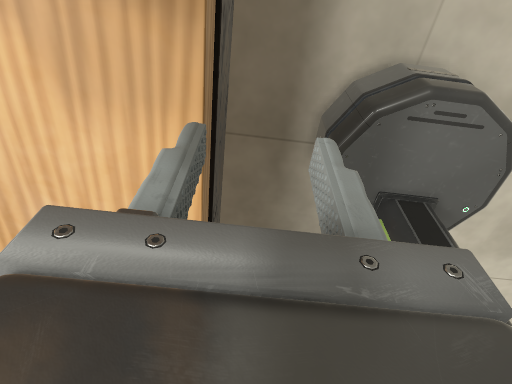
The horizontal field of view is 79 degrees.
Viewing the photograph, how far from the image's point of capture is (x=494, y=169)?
0.843m

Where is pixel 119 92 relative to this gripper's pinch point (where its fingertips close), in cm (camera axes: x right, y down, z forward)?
(-11.1, -5.6, 8.5)

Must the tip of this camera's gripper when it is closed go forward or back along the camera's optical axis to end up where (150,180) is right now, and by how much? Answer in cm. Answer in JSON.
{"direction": "back", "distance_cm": 5.2}

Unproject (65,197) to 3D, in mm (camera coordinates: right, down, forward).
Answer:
(-193, 6, 312)

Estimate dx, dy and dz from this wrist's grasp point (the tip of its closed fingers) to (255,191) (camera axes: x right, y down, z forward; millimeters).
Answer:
(-4, 21, 1070)

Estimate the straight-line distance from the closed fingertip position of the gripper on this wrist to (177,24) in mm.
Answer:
123

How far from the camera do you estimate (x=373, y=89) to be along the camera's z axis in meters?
0.829

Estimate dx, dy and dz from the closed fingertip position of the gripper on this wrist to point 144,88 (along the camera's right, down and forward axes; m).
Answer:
(-0.090, -0.059, 0.083)

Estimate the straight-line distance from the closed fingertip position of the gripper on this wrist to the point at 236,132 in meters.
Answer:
0.941

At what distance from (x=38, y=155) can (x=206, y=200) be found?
163mm

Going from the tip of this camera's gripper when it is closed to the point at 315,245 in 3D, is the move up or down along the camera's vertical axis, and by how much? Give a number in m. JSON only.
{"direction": "down", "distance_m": 0.037}

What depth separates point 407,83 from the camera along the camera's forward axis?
30.93 inches

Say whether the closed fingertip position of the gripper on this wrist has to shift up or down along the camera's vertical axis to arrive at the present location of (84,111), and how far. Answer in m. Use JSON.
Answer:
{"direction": "up", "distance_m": 0.044}

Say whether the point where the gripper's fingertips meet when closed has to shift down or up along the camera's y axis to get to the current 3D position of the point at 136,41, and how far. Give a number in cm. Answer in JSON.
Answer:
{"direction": "up", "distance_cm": 8.6}

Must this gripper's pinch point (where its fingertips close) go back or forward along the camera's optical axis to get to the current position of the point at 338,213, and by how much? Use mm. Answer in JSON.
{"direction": "back", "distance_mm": 53}

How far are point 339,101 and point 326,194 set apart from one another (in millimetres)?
889

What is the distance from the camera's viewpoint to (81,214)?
2.96 inches

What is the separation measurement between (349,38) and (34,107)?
871 millimetres

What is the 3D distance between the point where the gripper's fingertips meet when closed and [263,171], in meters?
1.015

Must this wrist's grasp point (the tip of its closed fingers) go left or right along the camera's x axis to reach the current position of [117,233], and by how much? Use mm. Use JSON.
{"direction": "left", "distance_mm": 34}
